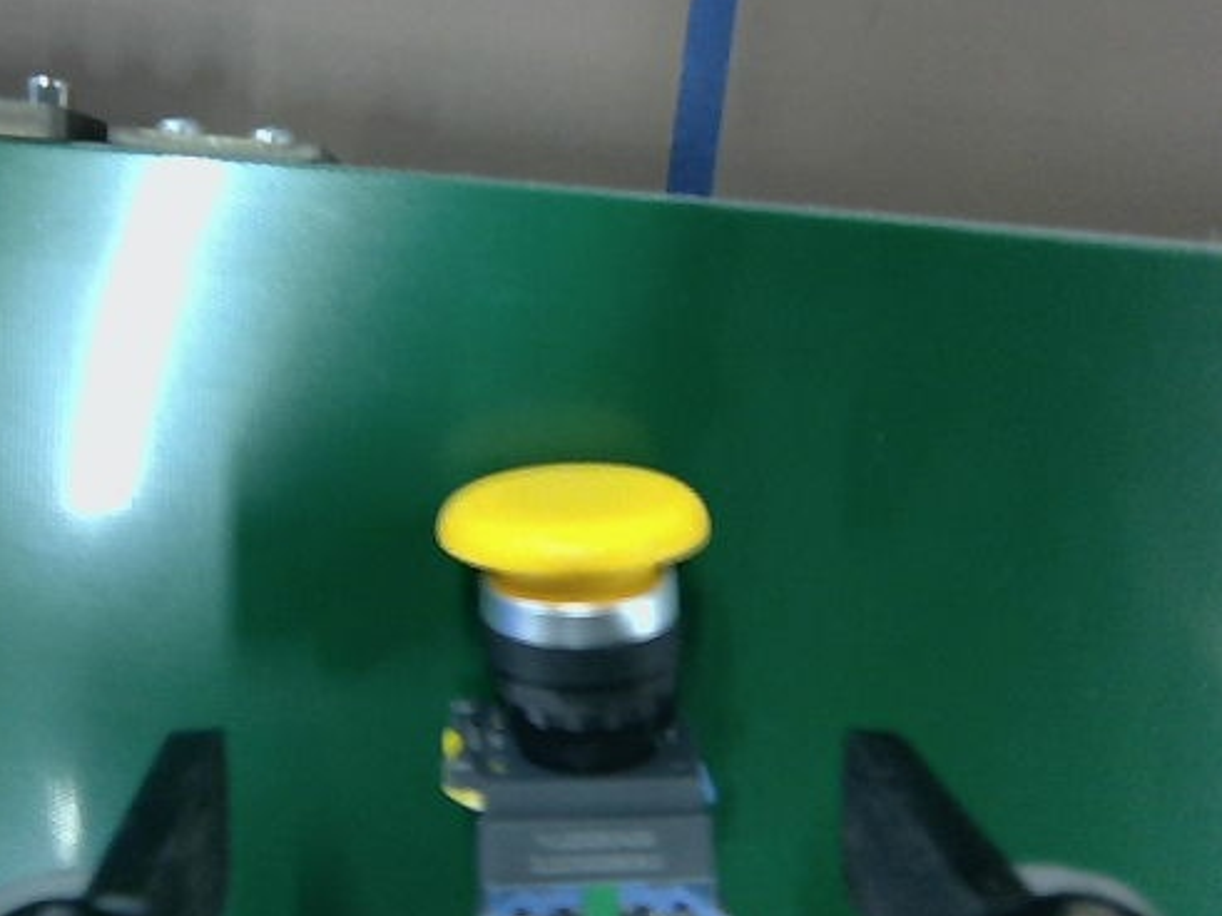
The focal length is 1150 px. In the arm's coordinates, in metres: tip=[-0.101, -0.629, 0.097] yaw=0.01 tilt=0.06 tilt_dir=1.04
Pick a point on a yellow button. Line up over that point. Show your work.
Yellow button: at (563, 533)
Going straight down, the gripper lands at: (536, 723)
Offset right in the image ~ 0.004 m
Offset up in the image ~ 0.030 m
Image right, in the arm's axes = (cos(yaw), sin(yaw)) = (cos(0.01), sin(0.01)) = (1.000, 0.010)
Image up, in the arm's axes = (-sin(yaw), cos(yaw)) = (-0.010, 1.000)
Move = offset right * image right + offset up * image up = 0.004 * (1.000, 0.010) + 0.030 * (-0.010, 1.000) = (0.004, 0.030) m
New position = tip + move = (-0.101, -0.629) + (0.004, 0.030) = (-0.097, -0.599) m
Length of the move = sqrt(0.004**2 + 0.030**2) = 0.030 m
Lined up already (within 0.02 m)? 0.030 >= 0.02, so no
